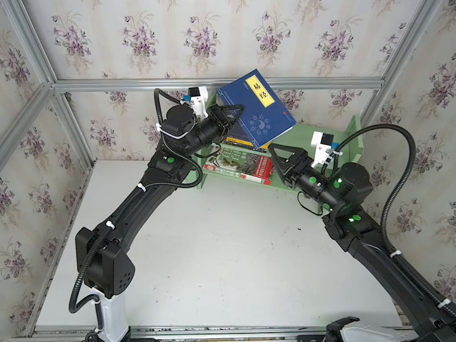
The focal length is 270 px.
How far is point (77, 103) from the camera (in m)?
1.099
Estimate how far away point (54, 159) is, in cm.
101.3
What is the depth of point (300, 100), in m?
1.083
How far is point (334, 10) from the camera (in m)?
0.849
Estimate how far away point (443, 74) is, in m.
0.781
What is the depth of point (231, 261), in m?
0.931
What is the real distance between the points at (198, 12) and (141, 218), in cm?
71.6
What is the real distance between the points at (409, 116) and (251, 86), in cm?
59.9
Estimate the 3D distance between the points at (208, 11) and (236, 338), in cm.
101.4
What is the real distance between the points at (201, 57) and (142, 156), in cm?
51.3
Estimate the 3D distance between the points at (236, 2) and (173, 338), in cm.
103.7
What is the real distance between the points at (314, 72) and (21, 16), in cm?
96.5
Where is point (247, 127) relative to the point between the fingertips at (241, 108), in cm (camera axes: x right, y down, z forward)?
1.4, 5.3, -1.3
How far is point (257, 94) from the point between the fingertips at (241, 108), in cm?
6.1
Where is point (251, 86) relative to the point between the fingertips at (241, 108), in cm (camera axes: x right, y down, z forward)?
2.8, -6.2, 1.8
